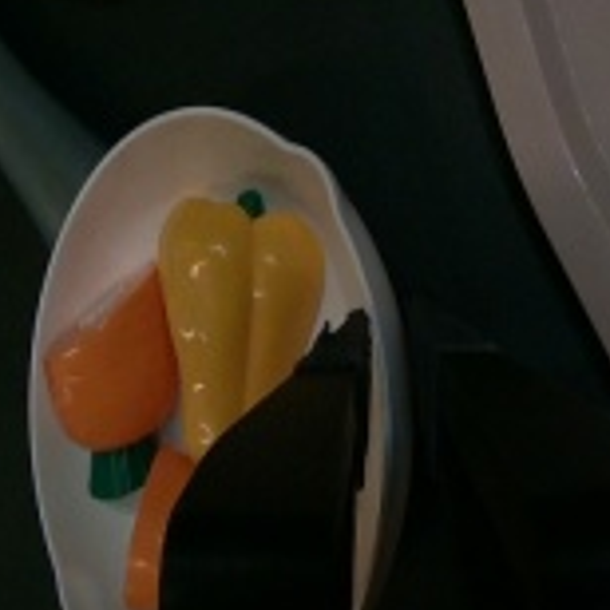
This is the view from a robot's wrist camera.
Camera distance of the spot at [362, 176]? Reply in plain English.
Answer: 15.8 cm, roughly.
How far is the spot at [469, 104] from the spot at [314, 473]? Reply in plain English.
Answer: Looks like 9.3 cm.
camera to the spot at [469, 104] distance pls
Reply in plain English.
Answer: Close to 14.8 cm.
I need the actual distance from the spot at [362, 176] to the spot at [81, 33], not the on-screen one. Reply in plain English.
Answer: About 9.1 cm, straight-line.
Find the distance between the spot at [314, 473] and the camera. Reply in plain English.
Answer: Roughly 8.3 cm from the viewpoint.
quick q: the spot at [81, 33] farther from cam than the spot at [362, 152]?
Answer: Yes
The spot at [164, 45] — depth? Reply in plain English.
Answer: I'd say 17.5 cm.
